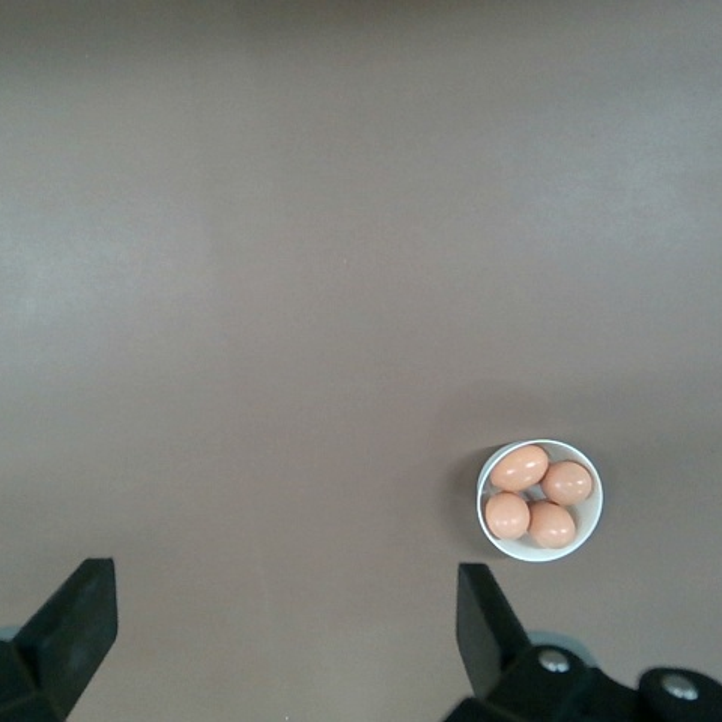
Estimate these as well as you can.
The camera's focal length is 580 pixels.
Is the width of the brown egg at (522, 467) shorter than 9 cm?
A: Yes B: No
A

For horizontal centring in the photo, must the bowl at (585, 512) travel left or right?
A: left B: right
A

